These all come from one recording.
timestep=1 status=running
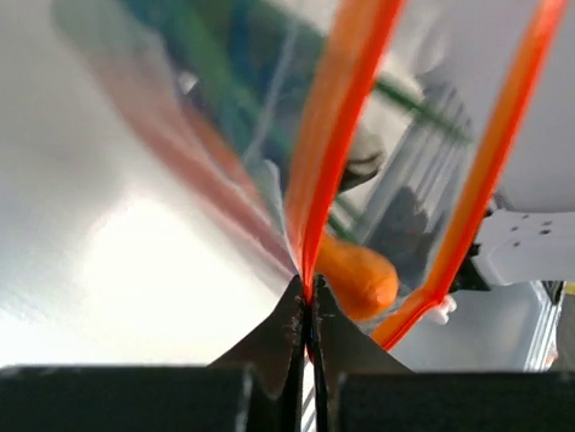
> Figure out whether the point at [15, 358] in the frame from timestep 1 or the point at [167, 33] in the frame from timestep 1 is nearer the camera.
point at [15, 358] in the frame from timestep 1
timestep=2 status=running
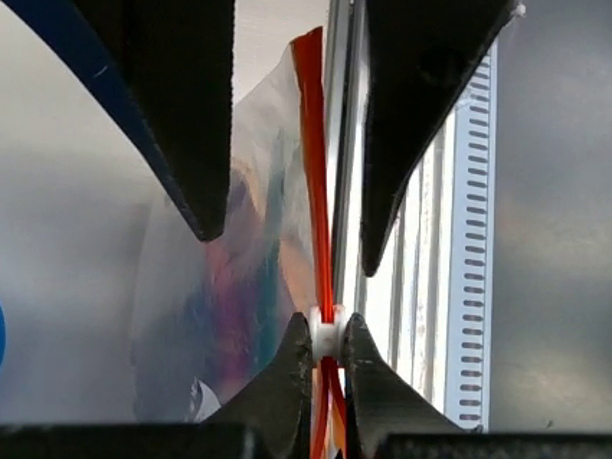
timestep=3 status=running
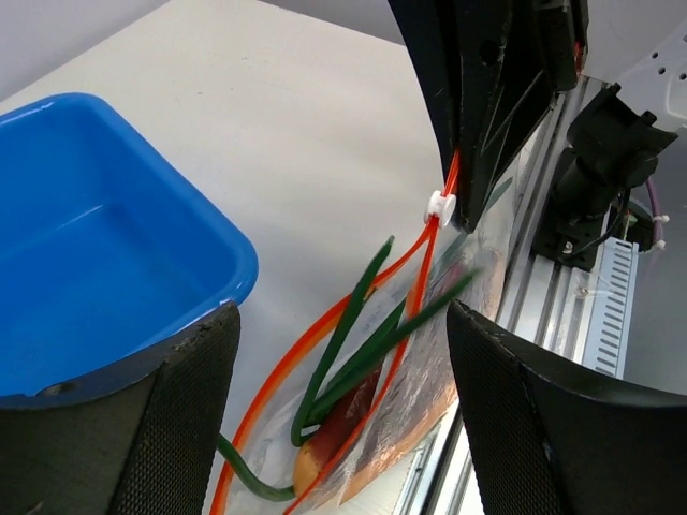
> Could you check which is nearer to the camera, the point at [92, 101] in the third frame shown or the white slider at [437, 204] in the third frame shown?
white slider at [437, 204] in the third frame shown
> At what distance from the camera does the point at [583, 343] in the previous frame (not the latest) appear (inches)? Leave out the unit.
18.3
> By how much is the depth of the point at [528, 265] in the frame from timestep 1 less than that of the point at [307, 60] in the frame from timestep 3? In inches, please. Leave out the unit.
10.1
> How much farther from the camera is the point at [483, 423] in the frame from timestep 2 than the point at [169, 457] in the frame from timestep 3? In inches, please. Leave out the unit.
13.2
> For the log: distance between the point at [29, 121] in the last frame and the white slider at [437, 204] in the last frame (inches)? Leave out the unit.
16.5
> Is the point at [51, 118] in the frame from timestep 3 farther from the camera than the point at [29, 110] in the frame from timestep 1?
yes
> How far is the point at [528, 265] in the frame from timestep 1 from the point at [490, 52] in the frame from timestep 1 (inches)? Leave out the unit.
14.4
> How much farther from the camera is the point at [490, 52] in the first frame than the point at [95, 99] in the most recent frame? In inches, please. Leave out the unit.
9.7
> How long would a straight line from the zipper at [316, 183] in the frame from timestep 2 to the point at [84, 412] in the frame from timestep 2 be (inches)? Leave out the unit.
11.6
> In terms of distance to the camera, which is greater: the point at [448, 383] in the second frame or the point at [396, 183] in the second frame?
point at [448, 383] in the second frame
